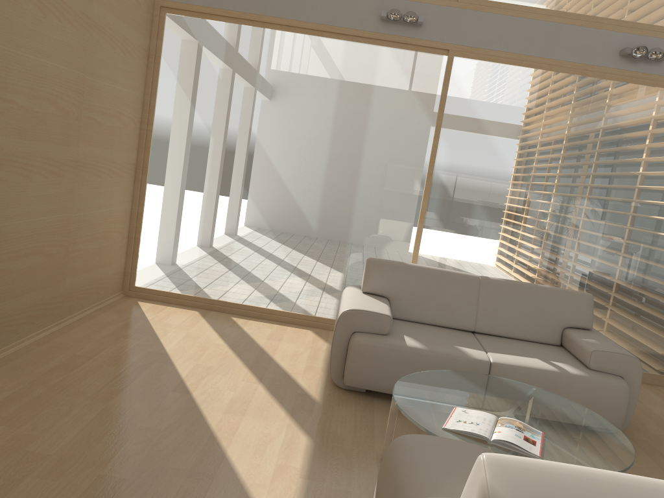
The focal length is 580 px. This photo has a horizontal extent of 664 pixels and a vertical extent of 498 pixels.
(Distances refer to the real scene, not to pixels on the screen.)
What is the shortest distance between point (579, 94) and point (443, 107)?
117 centimetres

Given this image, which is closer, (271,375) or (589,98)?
(271,375)

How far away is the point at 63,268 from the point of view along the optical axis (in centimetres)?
422

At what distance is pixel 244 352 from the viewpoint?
14.4 feet

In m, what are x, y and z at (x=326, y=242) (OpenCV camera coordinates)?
(-0.05, -0.06, 5.29)

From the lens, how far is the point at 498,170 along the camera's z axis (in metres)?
5.10

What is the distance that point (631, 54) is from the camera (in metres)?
4.83

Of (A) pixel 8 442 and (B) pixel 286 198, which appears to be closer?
(A) pixel 8 442

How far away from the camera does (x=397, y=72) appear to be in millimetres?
5068

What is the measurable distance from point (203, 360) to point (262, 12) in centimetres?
304

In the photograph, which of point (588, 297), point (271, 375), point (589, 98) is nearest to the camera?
point (271, 375)

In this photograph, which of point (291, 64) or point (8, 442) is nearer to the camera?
point (8, 442)

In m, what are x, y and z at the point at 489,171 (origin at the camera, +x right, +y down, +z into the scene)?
(1.40, -0.69, 5.11)

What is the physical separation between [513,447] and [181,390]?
1977 mm

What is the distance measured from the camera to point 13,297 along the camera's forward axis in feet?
12.0

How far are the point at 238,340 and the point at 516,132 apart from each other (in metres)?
2.99

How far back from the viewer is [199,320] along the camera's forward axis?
5034 mm

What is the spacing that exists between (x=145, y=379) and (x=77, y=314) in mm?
1317

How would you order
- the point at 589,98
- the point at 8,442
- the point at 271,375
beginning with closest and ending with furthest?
the point at 8,442, the point at 271,375, the point at 589,98

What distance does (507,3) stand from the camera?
4.92 meters

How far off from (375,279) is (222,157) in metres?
1.90

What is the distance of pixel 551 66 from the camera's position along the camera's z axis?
4968 millimetres

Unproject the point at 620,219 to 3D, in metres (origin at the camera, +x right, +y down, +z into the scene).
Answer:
(2.56, -0.26, 5.10)
